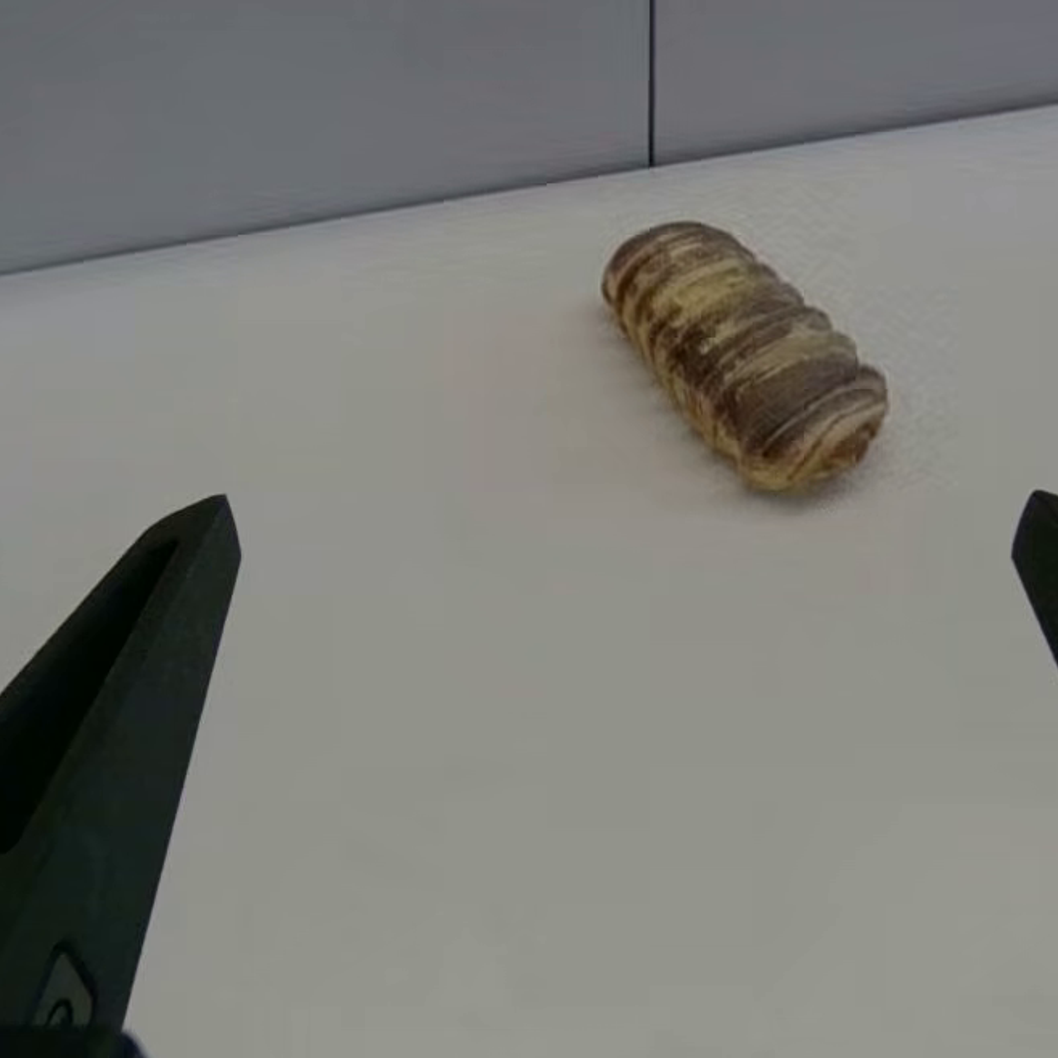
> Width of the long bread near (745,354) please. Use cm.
6.7 cm
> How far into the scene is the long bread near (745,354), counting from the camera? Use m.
0.407 m
